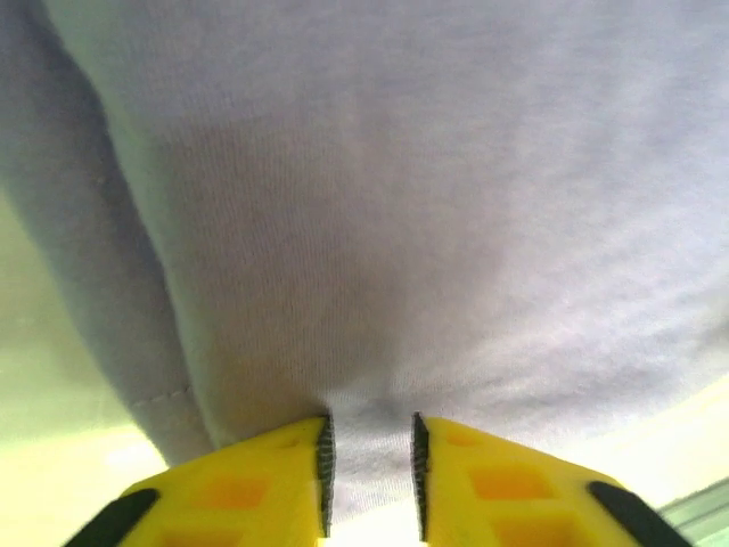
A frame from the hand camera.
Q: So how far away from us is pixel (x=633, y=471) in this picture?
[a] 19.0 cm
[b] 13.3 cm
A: a
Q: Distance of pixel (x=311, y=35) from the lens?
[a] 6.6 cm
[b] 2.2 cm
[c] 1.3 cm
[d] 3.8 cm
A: a
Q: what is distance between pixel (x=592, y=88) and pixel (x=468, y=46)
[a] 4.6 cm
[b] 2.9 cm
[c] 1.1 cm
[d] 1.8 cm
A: b
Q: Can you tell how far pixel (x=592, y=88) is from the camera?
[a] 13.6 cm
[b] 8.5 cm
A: b
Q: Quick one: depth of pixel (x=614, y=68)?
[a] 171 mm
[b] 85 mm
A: b
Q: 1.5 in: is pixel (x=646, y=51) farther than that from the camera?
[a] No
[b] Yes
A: b
